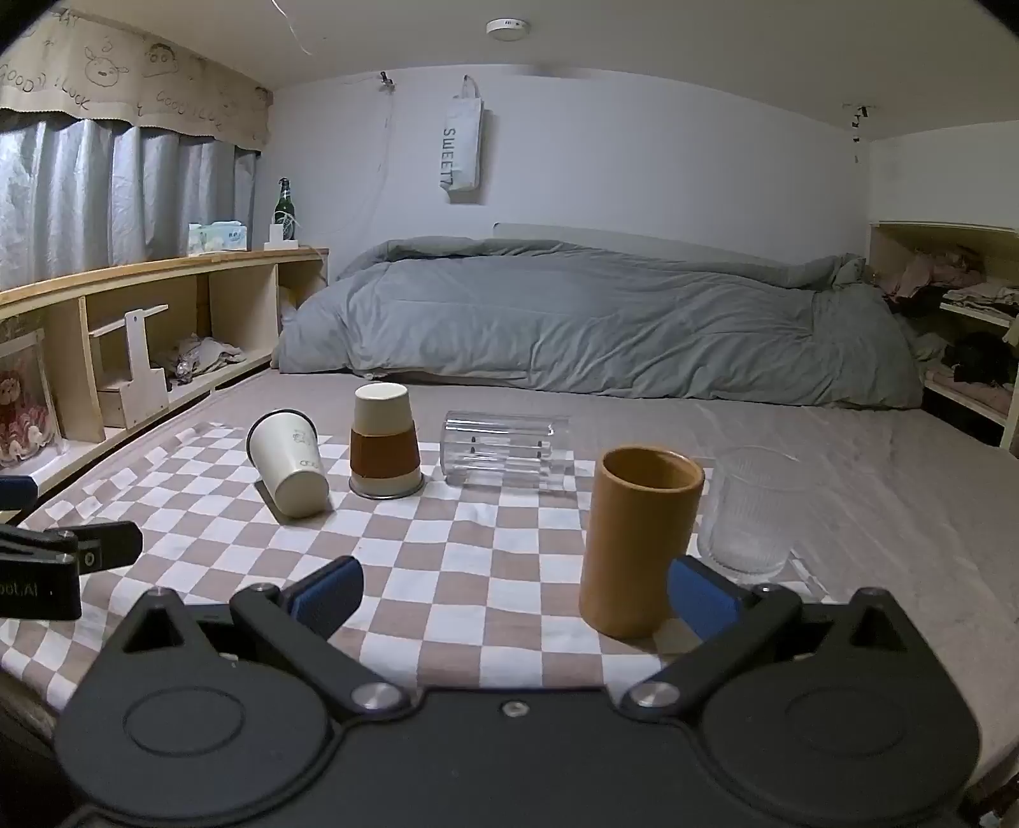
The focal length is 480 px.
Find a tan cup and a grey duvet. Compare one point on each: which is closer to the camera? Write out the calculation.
Tan cup: at (645, 499), depth ≈ 26.4 cm
Grey duvet: at (525, 314), depth ≈ 114.6 cm
Depths: 26.4 < 114.6
Answer: tan cup
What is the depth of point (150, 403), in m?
0.686
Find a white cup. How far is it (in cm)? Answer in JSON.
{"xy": [281, 438], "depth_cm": 43.3}
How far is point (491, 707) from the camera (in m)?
0.055
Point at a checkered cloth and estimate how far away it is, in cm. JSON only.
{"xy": [472, 573], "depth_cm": 36.7}
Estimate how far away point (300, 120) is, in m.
1.238
